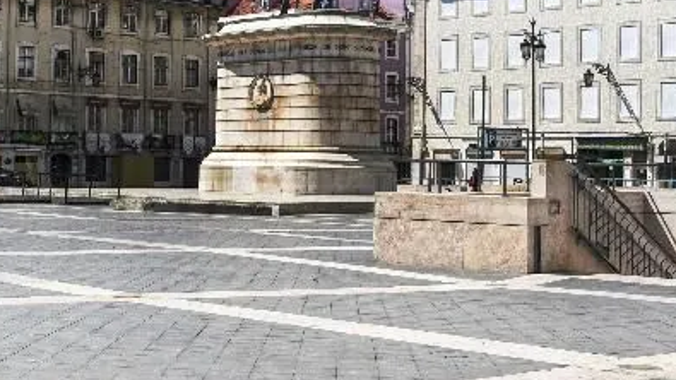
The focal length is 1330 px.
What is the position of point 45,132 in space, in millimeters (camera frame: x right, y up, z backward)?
(-16061, 3116, -72124)

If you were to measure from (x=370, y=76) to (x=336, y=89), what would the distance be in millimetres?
1381

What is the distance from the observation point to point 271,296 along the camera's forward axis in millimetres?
12237

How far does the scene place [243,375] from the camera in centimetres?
766

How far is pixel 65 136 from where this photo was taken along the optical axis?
73.3 meters

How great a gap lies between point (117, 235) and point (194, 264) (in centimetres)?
669

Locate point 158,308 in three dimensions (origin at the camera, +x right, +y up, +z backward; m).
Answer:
(-1.47, -0.98, -10.87)

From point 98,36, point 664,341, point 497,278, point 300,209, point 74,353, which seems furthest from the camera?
point 98,36

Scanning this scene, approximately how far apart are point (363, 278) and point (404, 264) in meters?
2.16

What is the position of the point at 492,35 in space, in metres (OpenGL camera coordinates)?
(7.58, 7.70, -67.21)

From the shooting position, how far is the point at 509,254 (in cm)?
1589

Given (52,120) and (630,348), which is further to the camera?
(52,120)

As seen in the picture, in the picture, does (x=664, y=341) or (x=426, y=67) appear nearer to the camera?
(x=664, y=341)

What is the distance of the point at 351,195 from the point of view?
128 feet

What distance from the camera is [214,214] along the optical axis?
109ft

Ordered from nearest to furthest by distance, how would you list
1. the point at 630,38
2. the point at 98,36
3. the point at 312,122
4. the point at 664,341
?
the point at 664,341 < the point at 312,122 < the point at 630,38 < the point at 98,36

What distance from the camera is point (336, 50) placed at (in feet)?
131

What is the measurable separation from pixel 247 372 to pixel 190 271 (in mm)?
7124

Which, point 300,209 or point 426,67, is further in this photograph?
point 426,67

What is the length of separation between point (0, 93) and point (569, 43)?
29895 mm

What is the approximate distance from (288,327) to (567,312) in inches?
114

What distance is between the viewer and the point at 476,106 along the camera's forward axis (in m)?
67.9

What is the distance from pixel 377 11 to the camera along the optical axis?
3069 inches
